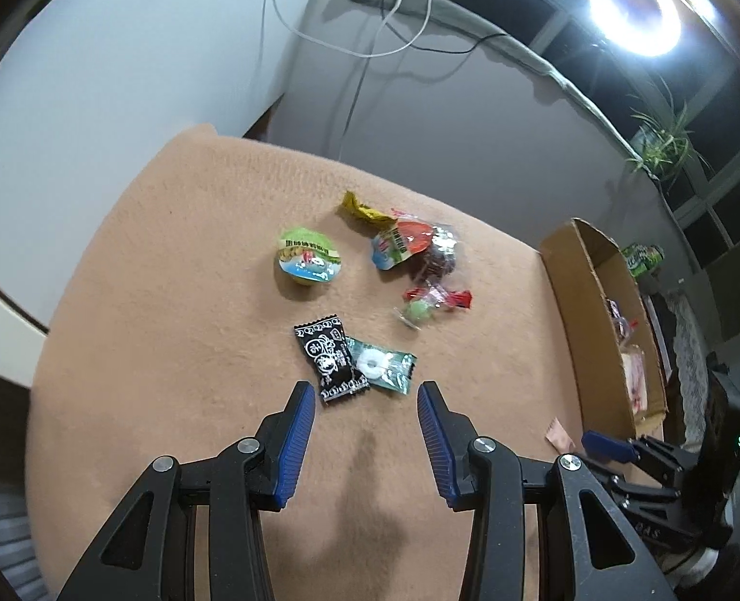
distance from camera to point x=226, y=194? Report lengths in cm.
19.6 cm
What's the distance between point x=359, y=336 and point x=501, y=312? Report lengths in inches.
5.4 in
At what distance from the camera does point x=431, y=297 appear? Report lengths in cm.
19.9 cm
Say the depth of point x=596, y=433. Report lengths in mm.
183 mm
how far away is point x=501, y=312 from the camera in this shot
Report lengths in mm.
244 mm
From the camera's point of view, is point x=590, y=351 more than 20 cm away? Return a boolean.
true
